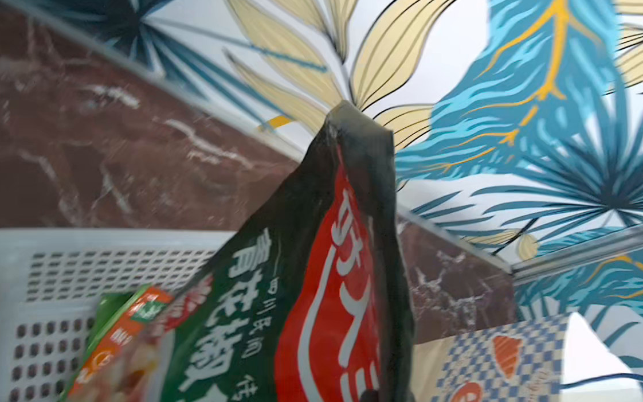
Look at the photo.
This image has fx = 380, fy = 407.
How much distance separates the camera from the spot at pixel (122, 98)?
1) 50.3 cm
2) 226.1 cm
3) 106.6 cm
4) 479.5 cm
1
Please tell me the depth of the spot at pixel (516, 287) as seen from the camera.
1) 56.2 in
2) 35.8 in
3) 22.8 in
2
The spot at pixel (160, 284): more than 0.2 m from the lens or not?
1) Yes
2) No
1
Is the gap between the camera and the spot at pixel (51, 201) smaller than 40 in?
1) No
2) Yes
2
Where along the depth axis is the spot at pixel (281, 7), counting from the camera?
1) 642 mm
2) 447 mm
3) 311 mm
2
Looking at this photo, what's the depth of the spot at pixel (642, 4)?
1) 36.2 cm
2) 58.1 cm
1
